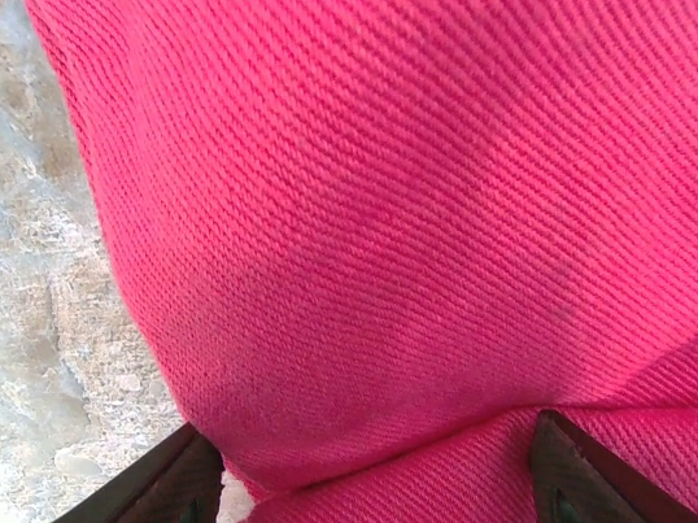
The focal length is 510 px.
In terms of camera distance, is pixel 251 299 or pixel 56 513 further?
pixel 56 513

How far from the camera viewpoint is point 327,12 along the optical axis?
6.8cm

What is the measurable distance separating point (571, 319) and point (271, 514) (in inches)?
2.62

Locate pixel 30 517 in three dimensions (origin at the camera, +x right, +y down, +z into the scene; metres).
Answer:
(-0.080, 0.064, 0.129)

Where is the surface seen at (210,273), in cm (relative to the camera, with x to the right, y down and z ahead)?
(-2.2, 0.2, 8.2)

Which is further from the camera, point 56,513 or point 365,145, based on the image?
point 56,513

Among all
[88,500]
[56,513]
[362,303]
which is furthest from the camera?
[56,513]

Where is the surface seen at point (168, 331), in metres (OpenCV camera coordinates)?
(-0.032, 0.012, 0.090)

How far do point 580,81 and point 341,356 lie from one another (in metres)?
0.058

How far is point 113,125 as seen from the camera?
83mm

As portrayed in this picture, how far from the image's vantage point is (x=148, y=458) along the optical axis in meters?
0.075

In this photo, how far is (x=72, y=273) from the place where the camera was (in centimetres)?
9.8

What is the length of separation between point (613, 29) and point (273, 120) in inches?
1.95

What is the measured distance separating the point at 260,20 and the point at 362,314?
0.047 metres

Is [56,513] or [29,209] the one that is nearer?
[29,209]

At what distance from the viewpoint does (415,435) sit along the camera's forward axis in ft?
0.324

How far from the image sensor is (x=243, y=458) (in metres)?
0.097

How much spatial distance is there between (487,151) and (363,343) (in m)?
0.038

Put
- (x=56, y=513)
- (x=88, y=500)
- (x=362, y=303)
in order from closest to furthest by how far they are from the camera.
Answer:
(x=88, y=500)
(x=362, y=303)
(x=56, y=513)

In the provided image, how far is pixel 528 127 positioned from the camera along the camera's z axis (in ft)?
0.249

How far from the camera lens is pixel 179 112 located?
0.076m

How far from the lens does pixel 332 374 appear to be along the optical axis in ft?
0.297

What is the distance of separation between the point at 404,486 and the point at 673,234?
66mm
